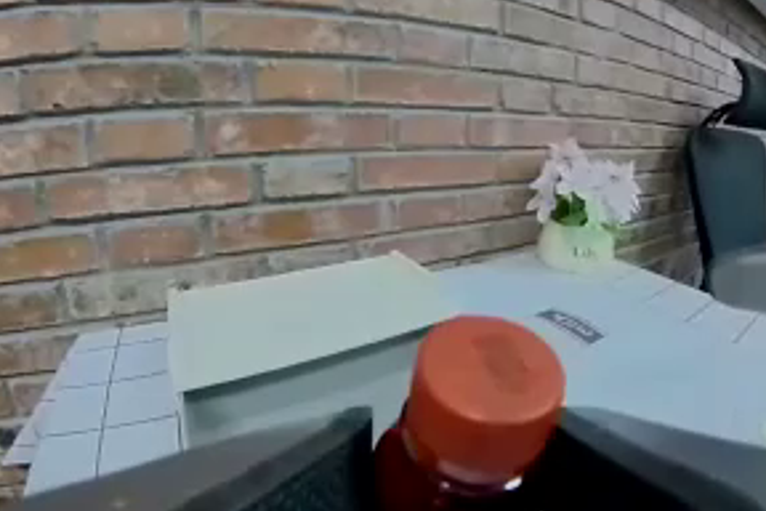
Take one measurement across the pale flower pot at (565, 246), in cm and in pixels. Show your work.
Real size ≈ 12.3 cm
Opposite edges: (537, 244), (611, 252)
Apparent size = √((611 - 537)² + (252 - 244)²) = 74 px
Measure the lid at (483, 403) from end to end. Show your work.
Real size ≈ 3.3 cm
Opposite edges: (465, 476), (504, 321)
Apparent size = √((504 - 465)² + (476 - 321)²) = 160 px
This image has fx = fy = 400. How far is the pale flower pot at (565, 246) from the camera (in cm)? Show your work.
Depth = focal length × real size / apparent size = 400 × 12.3 / 74 = 66.5 cm
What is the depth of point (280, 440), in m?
0.07
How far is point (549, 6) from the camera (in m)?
0.63
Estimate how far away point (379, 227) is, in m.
0.56
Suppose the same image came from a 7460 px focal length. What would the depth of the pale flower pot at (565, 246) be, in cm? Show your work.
Depth = focal length × real size / apparent size = 7460 × 12.3 / 74 = 1240.0 cm
